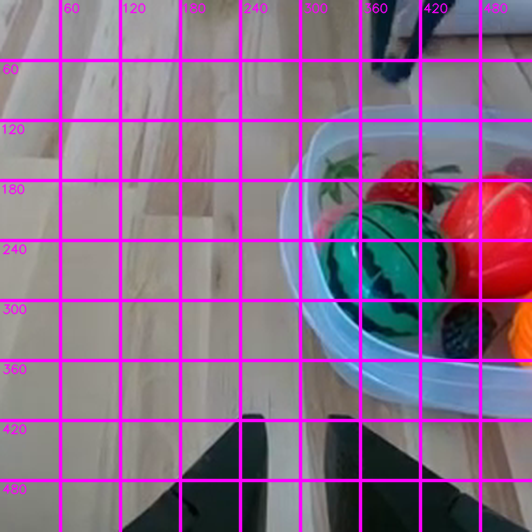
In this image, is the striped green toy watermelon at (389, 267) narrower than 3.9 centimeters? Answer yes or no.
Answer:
No
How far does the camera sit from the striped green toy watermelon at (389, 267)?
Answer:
~23.4 centimeters
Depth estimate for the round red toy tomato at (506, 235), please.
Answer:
~25.4 centimeters
